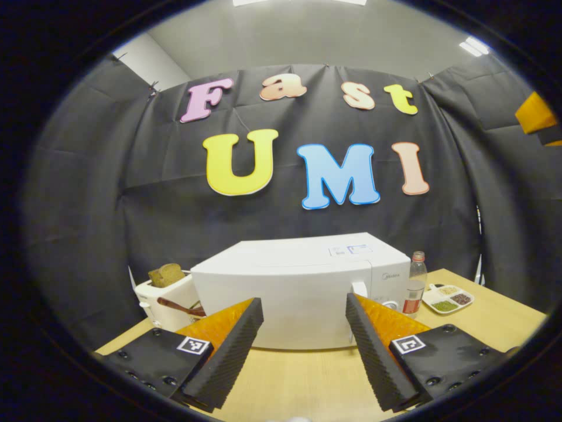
1. How far away from the viewer does the spot at <425, 175> sit? No need to be exact. Write numbers in words.
Seventy-five centimetres
2. The shut microwave located at <302, 288> is how far from the camera? No need to be exact. Write numbers in words.
Thirty-one centimetres
3. distance from camera to the spot at <153, 211>? No need to be exact. Write numbers in words.
Seventy-three centimetres
4. What depth would a depth sensor at the camera report for the spot at <402, 190>? No need to be exact. Write numbers in words.
Seventy-seven centimetres
5. Estimate the distance between the camera and the spot at <319, 218>. No need to be exact. Write numbers in words.
Seventy-eight centimetres
6. Report the point-to-point distance between the spot at <402, 190> and the shut microwave located at <302, 288>. No need to be exact. Write numbers in words.
Seventy-seven centimetres
